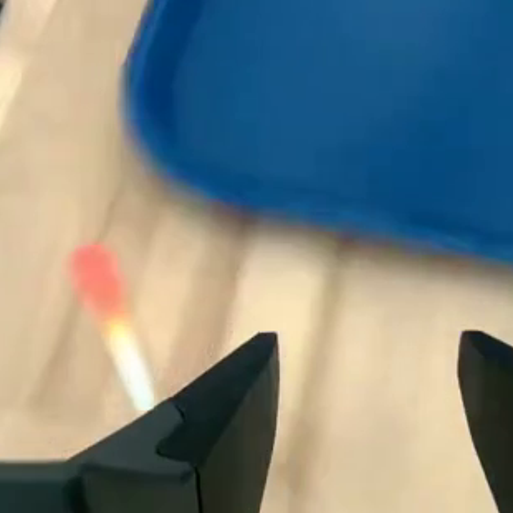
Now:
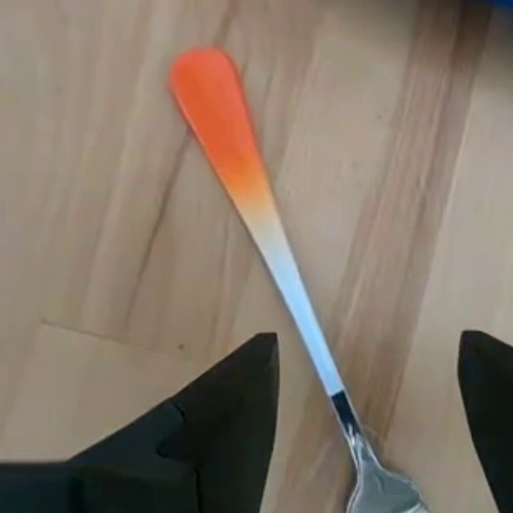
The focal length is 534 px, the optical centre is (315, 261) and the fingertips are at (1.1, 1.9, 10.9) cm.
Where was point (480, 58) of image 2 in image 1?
[254, 242]
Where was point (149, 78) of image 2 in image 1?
[59, 265]
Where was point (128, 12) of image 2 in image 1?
[49, 228]
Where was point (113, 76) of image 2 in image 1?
[39, 264]
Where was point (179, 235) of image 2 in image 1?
[76, 351]
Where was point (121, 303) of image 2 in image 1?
[41, 392]
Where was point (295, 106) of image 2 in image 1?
[142, 272]
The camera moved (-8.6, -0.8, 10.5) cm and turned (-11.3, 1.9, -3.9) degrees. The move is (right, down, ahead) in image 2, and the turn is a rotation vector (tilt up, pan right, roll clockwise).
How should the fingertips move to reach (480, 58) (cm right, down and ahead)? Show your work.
Match in image 1: (254, 242)
Lens distortion: small
Corrected for the turn = (254, 242) rotated by (11.3, -1.9, 3.9) degrees = (239, 129)
Disparity in x = 239 - 480 = -241 px
Pixels from centre = 239 - 315 = -76 px
Depth = (focal length × move right - pixels from centre × move ahead) / disparity = (534 × (-8.6) - (-76) × 10.5) / (-241) = (-4592.4 - (-798)) / (-241) = -3794.4 / (-241) = 15.7 cm
Right of the camera = (x - centre x) × depth / focal length = (480 - 315) × 15.7 / 534 = 4.9 cm
Down from the camera = (y - centre y) × depth / focal length = (58 - 261) × 15.7 / 534 = -6.0 cm
From the fingertips = (right, down, depth) - fingertips = (4.9, -6.0, 15.7) - (1.1, 1.9, 10.9) = (3.8, -7.9, 4.8) cm
Is that point where the fingertips would close? no
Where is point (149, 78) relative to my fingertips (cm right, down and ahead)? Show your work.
Match in image 1: (59, 265)
Lens distortion: small
Corrected for the turn = (59, 265) rotated by (11.3, -1.9, 3.9) degrees = (35, 139)
Disparity in x = 35 - 149 = -114 px
Pixels from centre = 35 - 315 = -280 px
Depth = (focal length × move right - pixels from centre × move ahead) / disparity = (534 × (-8.6) - (-280) × 10.5) / (-114) = (-4592.4 - (-2940)) / (-114) = -1652.4 / (-114) = 14.5 cm
Right of the camera = (x - centre x) × depth / focal length = (149 - 315) × 14.5 / 534 = -4.5 cm
Down from the camera = (y - centre y) × depth / focal length = (78 - 261) × 14.5 / 534 = -5.0 cm
From the fingertips = (right, down, depth) - fingertips = (-4.5, -5.0, 14.5) - (1.1, 1.9, 10.9) = (-5.6, -6.9, 3.6) cm
Is that point where the fingertips would close? no
